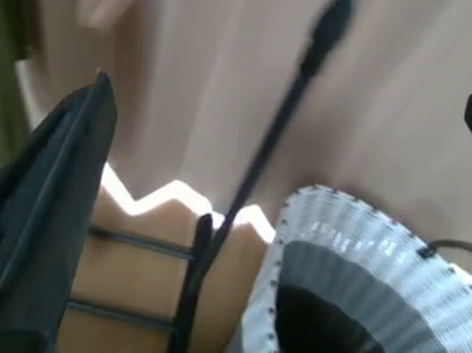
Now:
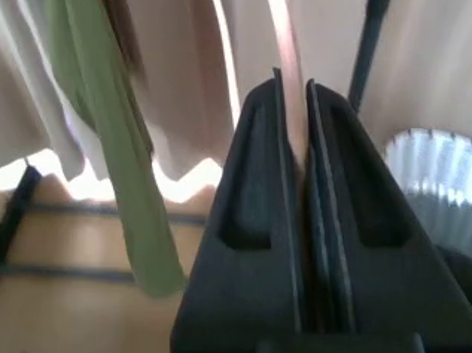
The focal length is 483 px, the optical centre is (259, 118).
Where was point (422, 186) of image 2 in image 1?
[315, 238]
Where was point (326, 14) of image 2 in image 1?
[261, 46]
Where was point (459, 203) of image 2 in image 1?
[346, 262]
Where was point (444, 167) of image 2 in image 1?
[341, 225]
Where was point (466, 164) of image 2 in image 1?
[363, 228]
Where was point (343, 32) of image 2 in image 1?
[273, 68]
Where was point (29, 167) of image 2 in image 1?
out of view
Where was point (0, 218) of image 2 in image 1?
out of view
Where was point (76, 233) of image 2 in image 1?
out of view
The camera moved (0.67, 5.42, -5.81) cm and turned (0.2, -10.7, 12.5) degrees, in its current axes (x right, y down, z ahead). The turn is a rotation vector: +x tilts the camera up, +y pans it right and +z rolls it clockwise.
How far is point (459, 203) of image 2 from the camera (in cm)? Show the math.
Match in image 1: (346, 262)
Lens distortion: small
With the camera's turn undone = (346, 262) rotated by (-0.2, 10.7, -12.5) degrees = (475, 239)
Parallax in y = 239 - 203 = 36 px
Pixels from centre = 239 - 118 = 121 px
Depth = (focal length × move down - pixels from centre × move ahead) / parallax = (483 × 5.42 - 121 × (-5.81)) / 36 = (2617.86 - (-703.01)) / 36 = 3320.87 / 36 = 92.2 cm
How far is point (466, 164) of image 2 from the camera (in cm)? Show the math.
Match in image 1: (363, 228)
Lens distortion: small
With the camera's turn undone = (363, 228) rotated by (-0.2, 10.7, -12.5) degrees = (486, 200)
Parallax in y = 200 - 164 = 36 px
Pixels from centre = 200 - 118 = 82 px
Depth = (focal length × move down - pixels from centre × move ahead) / parallax = (483 × 5.42 - 82 × (-5.81)) / 36 = (2617.86 - (-476.42)) / 36 = 3094.28 / 36 = 86.0 cm
